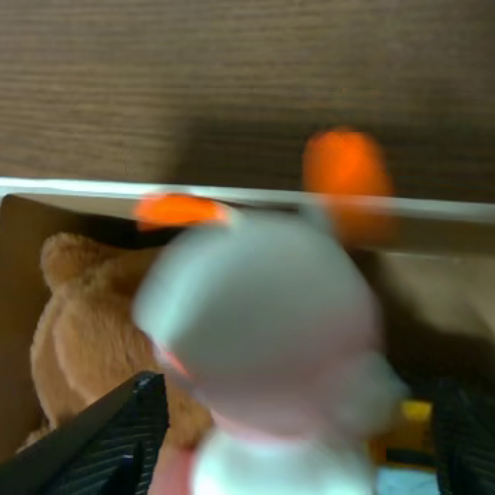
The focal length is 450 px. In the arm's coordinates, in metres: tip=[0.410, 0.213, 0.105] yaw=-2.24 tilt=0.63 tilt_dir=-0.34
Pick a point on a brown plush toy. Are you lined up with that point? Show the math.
Brown plush toy: pixel (92, 349)
Where the gripper would land if lowered straight down: (312, 393)
Offset right in the picture ≈ -0.074 m
Offset up in the picture ≈ 0.008 m
Picture right, in the arm's axes = (cos(yaw), sin(yaw)) = (cos(-2.24), sin(-2.24)) = (-0.620, -0.784)
Picture up, in the arm's axes = (-sin(yaw), cos(yaw)) = (0.784, -0.620)
Move = offset right × picture right + offset up × picture up = -0.074 × (-0.620, -0.784) + 0.008 × (0.784, -0.620) = (0.052, 0.053) m
Goal = tip + move = (0.410, 0.213) + (0.052, 0.053) = (0.462, 0.266) m
Distance to move = √(0.052² + 0.053²) = 0.074 m
Lined up (within 0.02 m)? 0.074 ≥ 0.02, so no
